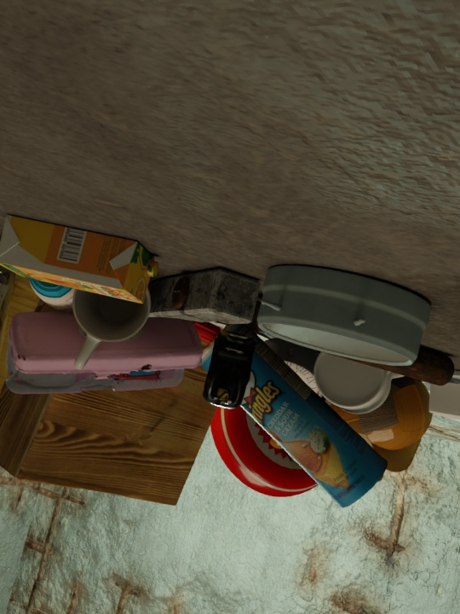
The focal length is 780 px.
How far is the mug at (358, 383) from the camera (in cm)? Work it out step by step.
Edges: (313, 371), (389, 393)
Actual size across the line of sight: about 8.6 cm
Size in the image = sqrt((389 - 313)^2 + (393 - 371)^2) = 79 px
Depth = focal length * actual size / size in the image = 780 * 8.6 / 79 = 84.9 cm
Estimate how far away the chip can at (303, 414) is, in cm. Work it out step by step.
Edges: (251, 370), (371, 488)
Actual size across the line of sight: about 18.7 cm
Size in the image = sqrt((371 - 251)^2 + (488 - 370)^2) = 168 px
Depth = focal length * actual size / size in the image = 780 * 18.7 / 168 = 86.8 cm
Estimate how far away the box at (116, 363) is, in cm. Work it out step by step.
Edges: (7, 352), (202, 352)
Actual size across the line of sight: about 20.9 cm
Size in the image = 202 - 7 = 195 px
Depth = focal length * actual size / size in the image = 780 * 20.9 / 195 = 83.6 cm
